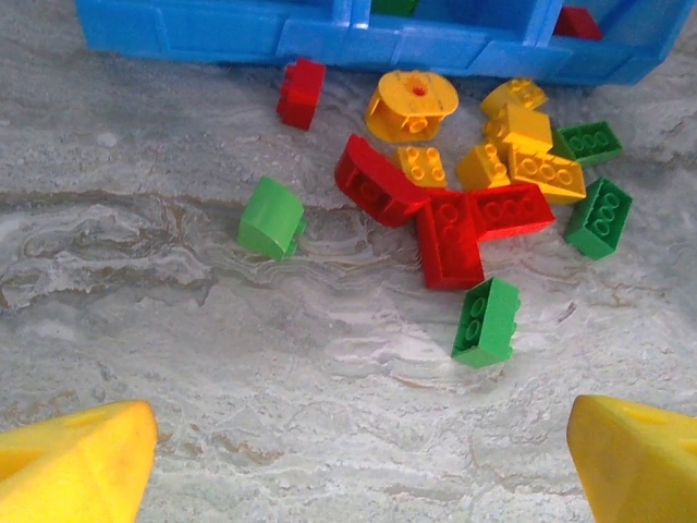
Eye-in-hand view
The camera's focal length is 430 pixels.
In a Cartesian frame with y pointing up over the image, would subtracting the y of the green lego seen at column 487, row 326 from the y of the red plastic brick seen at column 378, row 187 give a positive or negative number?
Positive.
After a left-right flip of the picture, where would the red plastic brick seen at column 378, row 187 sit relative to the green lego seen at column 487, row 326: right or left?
Right.
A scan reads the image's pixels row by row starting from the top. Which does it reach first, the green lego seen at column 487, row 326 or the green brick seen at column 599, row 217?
The green brick.
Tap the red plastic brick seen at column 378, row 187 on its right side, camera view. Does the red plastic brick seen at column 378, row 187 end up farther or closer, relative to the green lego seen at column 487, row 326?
Farther.
